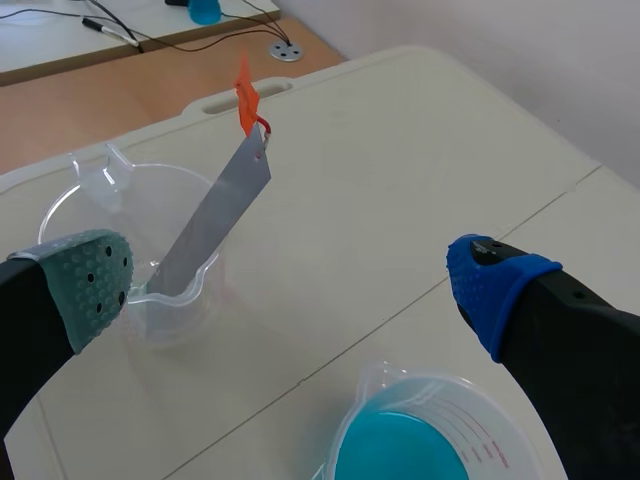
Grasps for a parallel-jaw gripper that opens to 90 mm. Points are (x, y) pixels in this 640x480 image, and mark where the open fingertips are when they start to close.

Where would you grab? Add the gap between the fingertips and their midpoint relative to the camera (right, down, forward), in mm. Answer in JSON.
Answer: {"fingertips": [[129, 218], [264, 108]], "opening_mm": 86, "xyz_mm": [-54, -36, 175]}

